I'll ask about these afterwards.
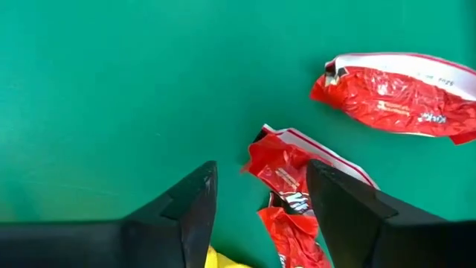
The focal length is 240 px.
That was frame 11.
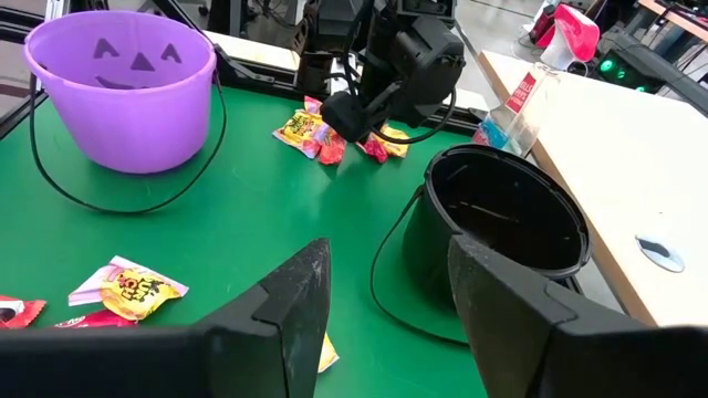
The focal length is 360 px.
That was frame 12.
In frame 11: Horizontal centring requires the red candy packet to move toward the left.
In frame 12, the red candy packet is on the left.
